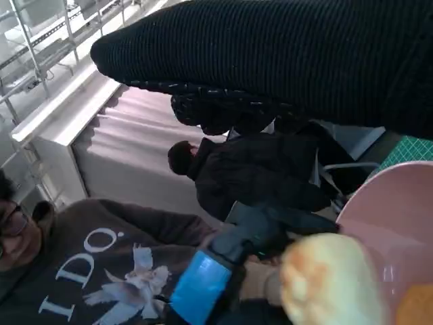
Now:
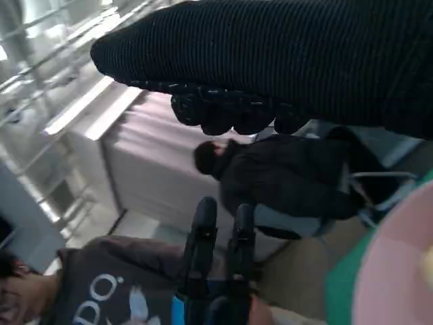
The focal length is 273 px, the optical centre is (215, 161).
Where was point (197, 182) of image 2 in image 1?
[172, 183]
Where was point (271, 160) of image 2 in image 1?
[245, 157]
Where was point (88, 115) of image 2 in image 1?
[56, 120]
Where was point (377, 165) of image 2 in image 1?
[347, 157]
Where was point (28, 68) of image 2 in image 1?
out of view
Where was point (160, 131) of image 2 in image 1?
[134, 134]
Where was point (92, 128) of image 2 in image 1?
[62, 134]
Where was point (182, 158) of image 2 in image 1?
[157, 160]
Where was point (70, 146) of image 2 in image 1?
[39, 153]
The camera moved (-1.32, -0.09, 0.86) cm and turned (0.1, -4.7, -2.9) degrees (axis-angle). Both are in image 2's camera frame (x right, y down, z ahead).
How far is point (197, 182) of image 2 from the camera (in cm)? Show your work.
Match in image 1: (172, 183)
Lens distortion: small
Corrected for the turn = (172, 183) rotated by (-0.1, 4.7, 2.9) degrees = (194, 182)
Parallax in x = 194 - 197 = -3 px, too small to triangulate
Estimated depth ≈ 310.5 cm
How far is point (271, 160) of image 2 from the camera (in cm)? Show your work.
Match in image 1: (245, 157)
Lens distortion: small
Corrected for the turn = (245, 157) rotated by (-0.1, 4.7, 2.9) degrees = (268, 160)
Parallax in x = 268 - 271 = -3 px, too small to triangulate
Estimated depth ≈ 129.2 cm
